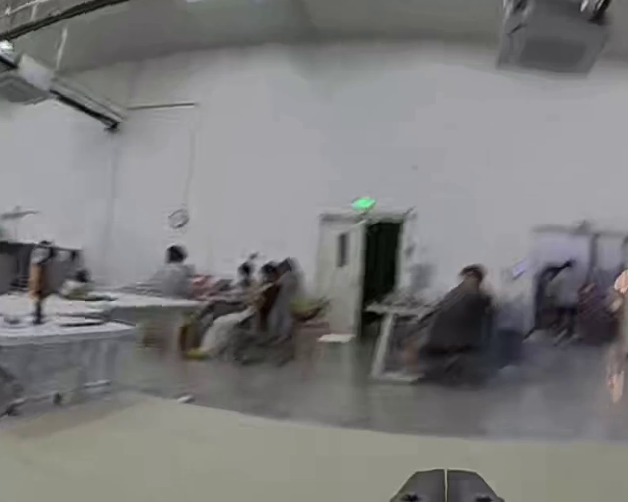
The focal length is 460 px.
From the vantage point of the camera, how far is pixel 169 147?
8495mm

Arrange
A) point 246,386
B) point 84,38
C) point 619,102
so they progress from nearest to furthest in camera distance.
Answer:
point 246,386, point 619,102, point 84,38

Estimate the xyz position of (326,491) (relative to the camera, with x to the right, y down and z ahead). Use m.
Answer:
(0.003, 0.521, 0.915)

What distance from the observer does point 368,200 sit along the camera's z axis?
739.8cm

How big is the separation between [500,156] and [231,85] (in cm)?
506.8

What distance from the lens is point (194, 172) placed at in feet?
27.196

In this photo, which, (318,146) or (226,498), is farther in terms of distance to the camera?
(318,146)

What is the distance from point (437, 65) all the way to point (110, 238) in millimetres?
6863

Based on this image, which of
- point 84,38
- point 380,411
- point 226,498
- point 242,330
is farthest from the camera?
point 84,38

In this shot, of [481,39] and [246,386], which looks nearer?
[246,386]

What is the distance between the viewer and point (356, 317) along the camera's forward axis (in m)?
7.278

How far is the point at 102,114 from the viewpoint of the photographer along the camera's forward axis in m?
8.435

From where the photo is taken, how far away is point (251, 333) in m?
4.958

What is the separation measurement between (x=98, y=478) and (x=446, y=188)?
22.579ft

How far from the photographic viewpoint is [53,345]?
4.684 ft

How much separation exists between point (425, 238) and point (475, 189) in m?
1.146

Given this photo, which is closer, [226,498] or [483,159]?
[226,498]

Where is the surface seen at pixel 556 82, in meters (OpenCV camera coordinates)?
(3.962, -2.996, 6.665)

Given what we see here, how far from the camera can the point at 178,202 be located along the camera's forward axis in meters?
8.311

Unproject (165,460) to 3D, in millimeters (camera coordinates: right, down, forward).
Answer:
(-391, 497, 1029)

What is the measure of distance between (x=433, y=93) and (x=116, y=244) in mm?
6488

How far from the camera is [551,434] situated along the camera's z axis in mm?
2734

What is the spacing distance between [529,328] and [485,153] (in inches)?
116.16
